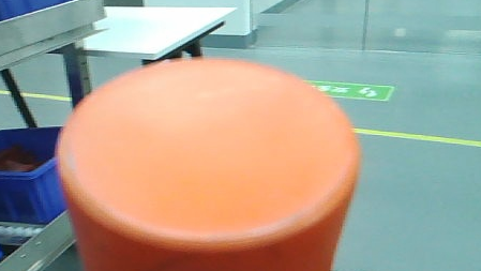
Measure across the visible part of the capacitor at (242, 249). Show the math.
Physical size ≈ 4.1 cm
Endpoints: (79, 249), (335, 249)
Size in pixels = 335 − 79 = 256 px
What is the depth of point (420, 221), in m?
2.294
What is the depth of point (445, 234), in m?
2.199
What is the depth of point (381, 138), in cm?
305.6
